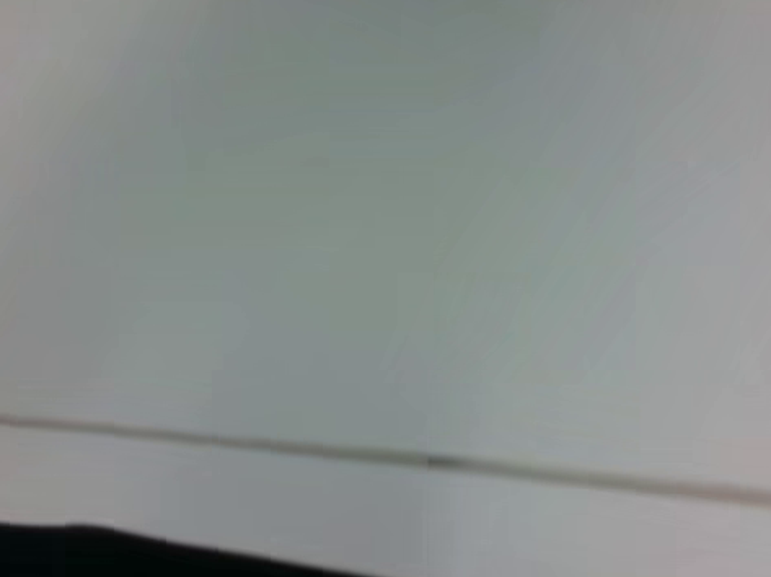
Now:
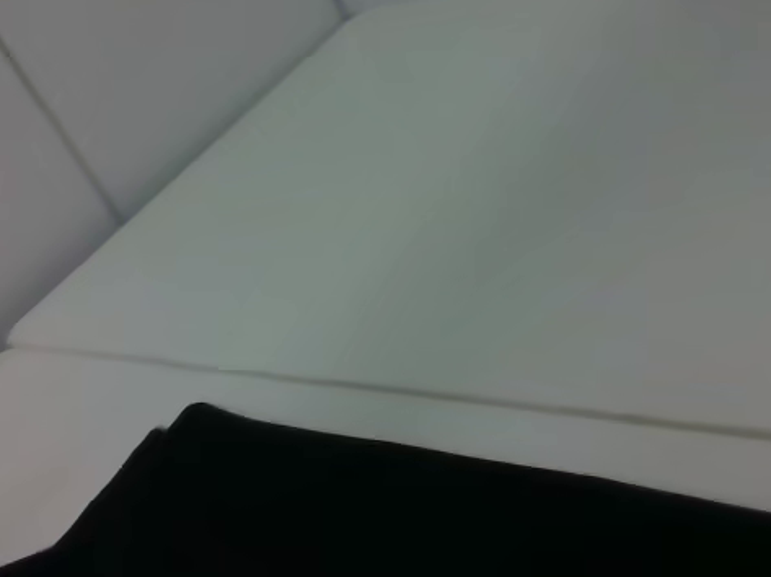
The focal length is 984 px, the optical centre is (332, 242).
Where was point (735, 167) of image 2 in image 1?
[287, 155]
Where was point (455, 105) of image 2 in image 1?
[11, 71]
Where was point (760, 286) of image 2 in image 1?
[298, 277]
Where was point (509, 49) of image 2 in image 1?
[77, 16]
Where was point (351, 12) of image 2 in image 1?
out of view
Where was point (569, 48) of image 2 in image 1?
[139, 21]
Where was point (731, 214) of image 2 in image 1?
[278, 202]
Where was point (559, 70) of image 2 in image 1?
[127, 44]
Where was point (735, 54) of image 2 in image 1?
[297, 43]
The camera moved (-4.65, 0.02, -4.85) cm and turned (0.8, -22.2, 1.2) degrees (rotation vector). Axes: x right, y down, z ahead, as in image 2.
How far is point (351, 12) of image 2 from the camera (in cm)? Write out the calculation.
Same point in image 1: out of view, so can't triangulate
Depth by eye ≈ 115.8 cm
